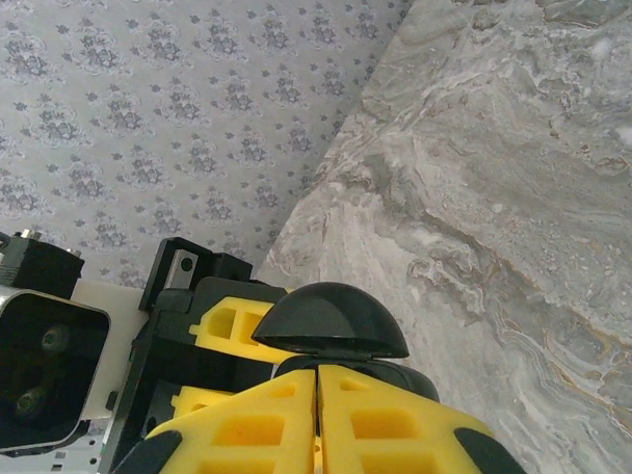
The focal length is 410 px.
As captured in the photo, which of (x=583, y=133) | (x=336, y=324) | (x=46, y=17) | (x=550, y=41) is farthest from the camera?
(x=46, y=17)

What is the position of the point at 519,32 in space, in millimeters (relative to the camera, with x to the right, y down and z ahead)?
(232, -234, 459)

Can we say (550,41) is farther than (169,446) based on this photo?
Yes

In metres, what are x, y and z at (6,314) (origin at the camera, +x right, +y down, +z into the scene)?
(-0.088, 0.022, 0.114)

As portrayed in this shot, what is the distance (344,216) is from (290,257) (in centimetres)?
11.9

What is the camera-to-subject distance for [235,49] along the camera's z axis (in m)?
0.627

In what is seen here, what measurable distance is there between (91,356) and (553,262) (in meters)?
0.326

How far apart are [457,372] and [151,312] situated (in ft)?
0.897

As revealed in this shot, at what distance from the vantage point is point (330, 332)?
99mm

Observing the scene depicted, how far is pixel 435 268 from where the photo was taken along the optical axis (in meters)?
0.412

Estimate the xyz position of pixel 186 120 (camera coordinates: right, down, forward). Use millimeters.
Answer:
(-202, -182, 628)

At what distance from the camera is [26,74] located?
1.722ft

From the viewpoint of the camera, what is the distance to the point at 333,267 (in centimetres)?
54.3

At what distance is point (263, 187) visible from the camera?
0.718 metres

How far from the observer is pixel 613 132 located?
0.330 m

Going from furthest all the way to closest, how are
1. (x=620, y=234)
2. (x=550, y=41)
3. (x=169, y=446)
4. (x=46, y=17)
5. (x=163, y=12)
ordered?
(x=163, y=12) → (x=46, y=17) → (x=550, y=41) → (x=620, y=234) → (x=169, y=446)

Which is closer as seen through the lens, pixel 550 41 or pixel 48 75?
pixel 550 41

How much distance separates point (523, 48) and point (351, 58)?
0.336m

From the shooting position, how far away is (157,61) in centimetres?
58.6

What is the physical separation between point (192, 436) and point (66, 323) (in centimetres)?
9.4

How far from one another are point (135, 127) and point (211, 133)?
0.371ft

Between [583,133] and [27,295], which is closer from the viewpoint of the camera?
[27,295]

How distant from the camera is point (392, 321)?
0.104 metres
